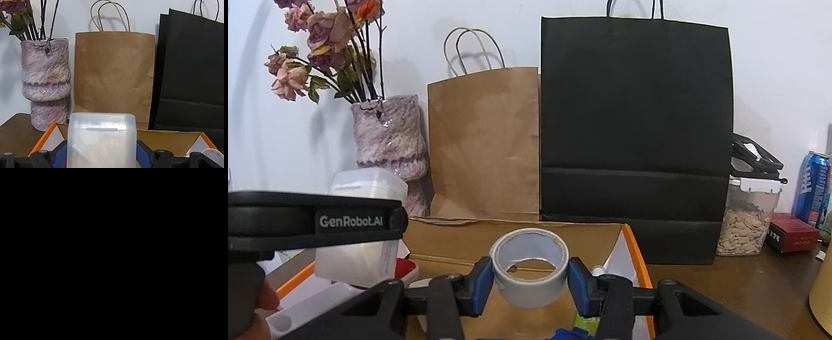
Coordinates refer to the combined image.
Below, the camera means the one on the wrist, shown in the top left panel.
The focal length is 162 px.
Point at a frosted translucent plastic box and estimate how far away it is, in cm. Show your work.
Pixel: (102, 150)
Edges: (67, 150), (136, 152)
Apparent size = √((136 - 67)² + (152 - 150)²) = 69 px
Real size ≈ 5.8 cm
Distance = focal length × real size / apparent size = 162 × 5.8 / 69 = 13.6 cm
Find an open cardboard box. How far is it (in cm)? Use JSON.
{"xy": [166, 135], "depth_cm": 32.4}
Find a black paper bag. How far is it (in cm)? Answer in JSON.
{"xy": [203, 80], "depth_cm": 31.5}
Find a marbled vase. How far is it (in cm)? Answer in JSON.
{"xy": [46, 85], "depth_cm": 36.6}
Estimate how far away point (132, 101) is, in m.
0.391
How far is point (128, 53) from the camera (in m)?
0.369
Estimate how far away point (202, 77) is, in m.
0.313
